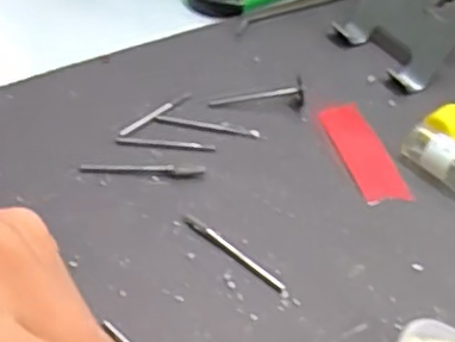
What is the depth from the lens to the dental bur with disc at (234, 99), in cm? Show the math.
Edges: (208, 106), (302, 79)
Actual span across the line of sight ≈ 4.5 cm
Apparent span = sqrt((302 - 208)^2 + (106 - 79)^2) = 98 px
Focal length ≈ 710 px
Distance from the camera = focal length * actual span / apparent span = 710 * 4.5 / 98 = 32.6 cm
